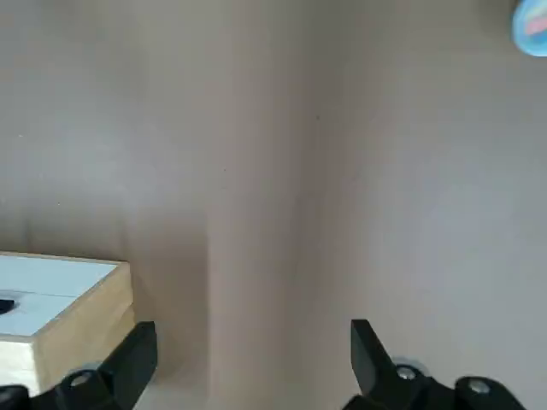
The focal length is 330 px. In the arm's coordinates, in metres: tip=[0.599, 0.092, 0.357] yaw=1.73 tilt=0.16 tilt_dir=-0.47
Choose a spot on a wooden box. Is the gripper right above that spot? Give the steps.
Wooden box: at (71, 315)
Going straight down, the gripper lands at: (291, 187)
Gap right in the image ≈ -0.266 m
Gap up in the image ≈ -0.137 m
Image right, in the arm's axes = (cos(yaw), sin(yaw)) = (cos(1.73), sin(1.73)) = (-0.159, 0.987)
Image up, in the arm's axes = (-sin(yaw), cos(yaw)) = (-0.987, -0.159)
Move = gap right × image right + gap up × image up = -0.266 × (-0.159, 0.987) + (-0.137) × (-0.987, -0.159) = (0.178, -0.241) m
Target = tip + move = (0.599, 0.092) + (0.178, -0.241) = (0.777, -0.149) m
Distance to move = √(0.178² + (-0.241)²) = 0.300 m
Lined up (within 0.02 m)? 0.300 ≥ 0.02, so no
